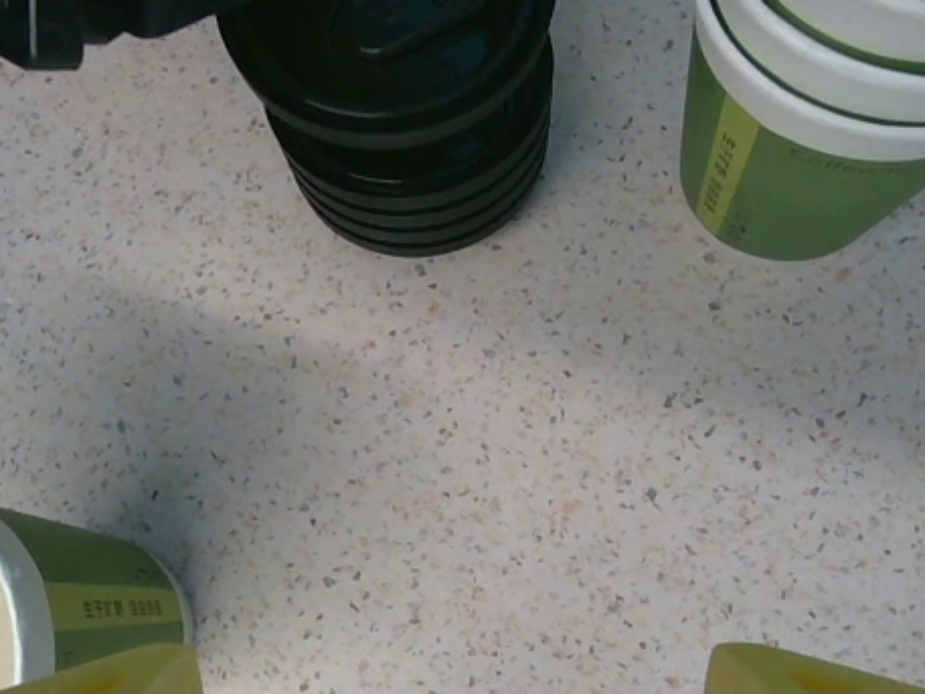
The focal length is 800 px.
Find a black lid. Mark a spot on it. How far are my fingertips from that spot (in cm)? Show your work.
Where the fingertips would meet: pixel (451, 682), depth ≈ 9.3 cm
Black lid: pixel (407, 17), depth ≈ 23.0 cm
Ahead = object depth − fingertip depth = 23.0 − 9.3 = 13.7 cm
Right of the fingertips ≈ -1.1 cm
Down from the fingertips ≈ -14.3 cm
Straight-line distance = √(ahead² + right² + down²) = √(13.7² + (-1.1)² + (-14.3)²) = 19.8 cm
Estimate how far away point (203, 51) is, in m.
0.322
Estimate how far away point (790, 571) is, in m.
0.246
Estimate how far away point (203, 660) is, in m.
0.267
